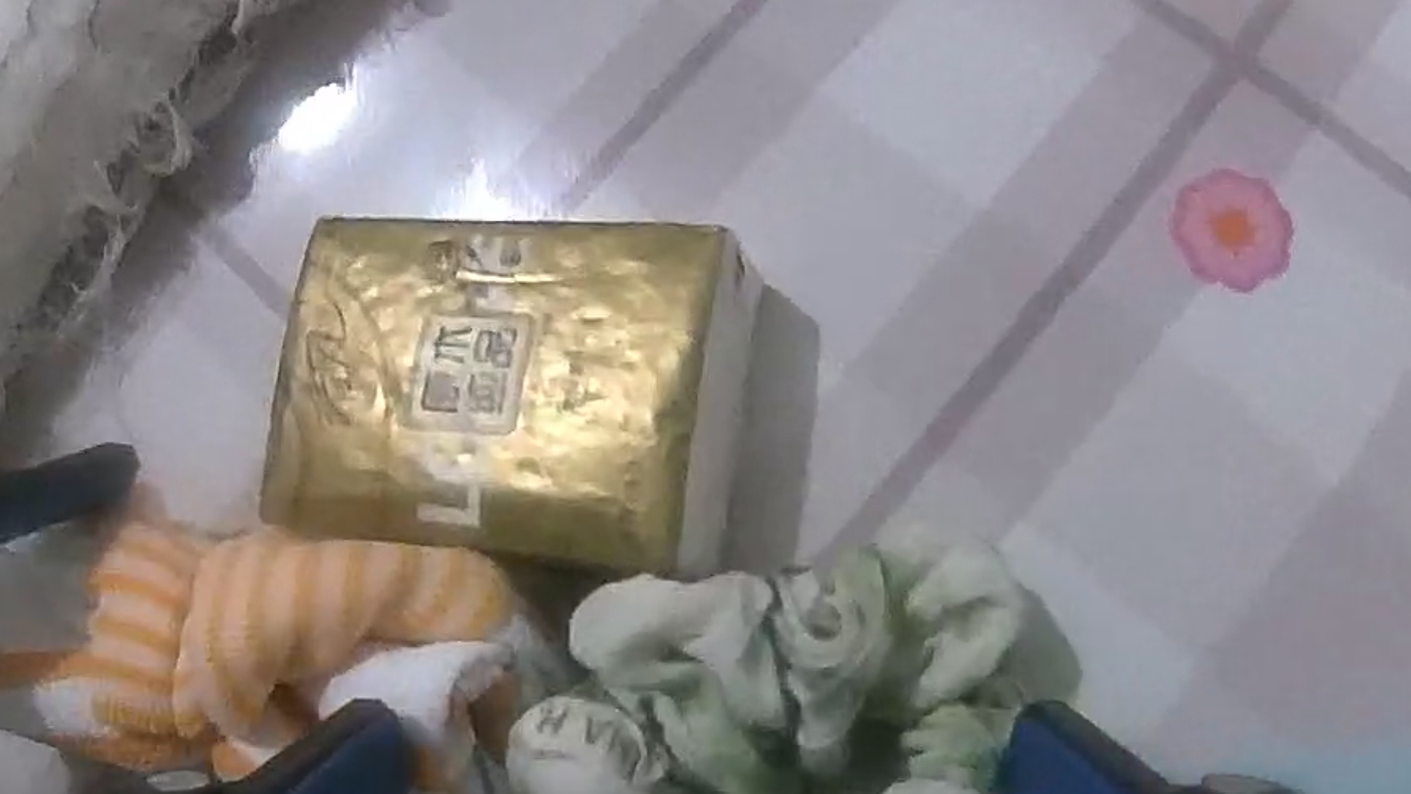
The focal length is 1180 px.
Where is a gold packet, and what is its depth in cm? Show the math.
Pixel: (523, 390)
Endpoints: (491, 549), (532, 223)
Size in the image = √((532 − 491)² + (549 − 223)²) = 329 px
True size ≈ 5.1 cm
Distance = focal length × true size ÷ size in the image = 1180 × 5.1 ÷ 329 = 18.3 cm
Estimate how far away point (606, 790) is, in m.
0.14
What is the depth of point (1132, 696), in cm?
17.2
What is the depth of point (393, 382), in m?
0.18
